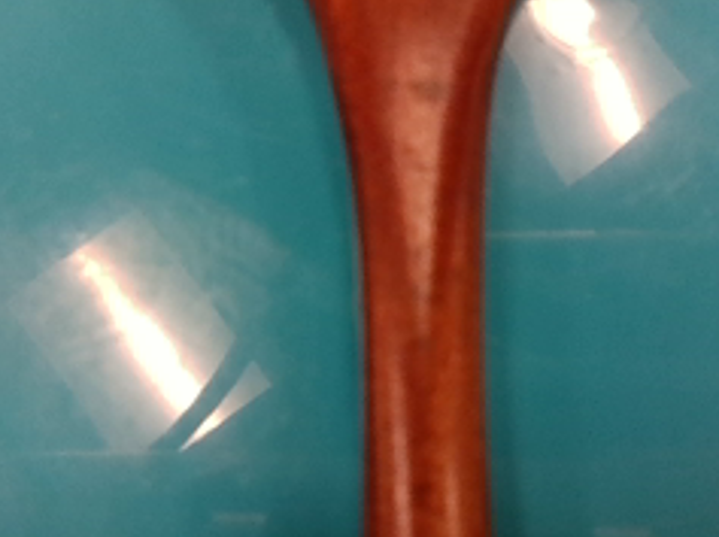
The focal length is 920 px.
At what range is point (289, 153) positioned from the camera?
0.079 m

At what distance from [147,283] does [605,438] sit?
4.0cm

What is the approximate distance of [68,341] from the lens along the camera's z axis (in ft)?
0.255

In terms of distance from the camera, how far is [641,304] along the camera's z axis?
0.078 meters

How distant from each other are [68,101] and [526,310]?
0.141ft

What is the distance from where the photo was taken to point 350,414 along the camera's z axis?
3.03 inches

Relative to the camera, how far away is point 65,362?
0.254ft

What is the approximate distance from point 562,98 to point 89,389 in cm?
4.7

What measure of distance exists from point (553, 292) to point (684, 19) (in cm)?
2.6

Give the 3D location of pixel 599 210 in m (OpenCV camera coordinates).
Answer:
(0.020, -0.005, 0.078)

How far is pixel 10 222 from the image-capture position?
0.079 m

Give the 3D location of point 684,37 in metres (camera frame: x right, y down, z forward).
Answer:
(0.027, -0.019, 0.079)

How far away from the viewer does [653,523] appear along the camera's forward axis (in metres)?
0.076

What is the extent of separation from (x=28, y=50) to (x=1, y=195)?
13 mm

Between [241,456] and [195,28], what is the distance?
1.44 inches

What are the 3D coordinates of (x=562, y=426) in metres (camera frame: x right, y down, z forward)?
(0.017, 0.013, 0.077)

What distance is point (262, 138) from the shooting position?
0.259 feet

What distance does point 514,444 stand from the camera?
0.077 m
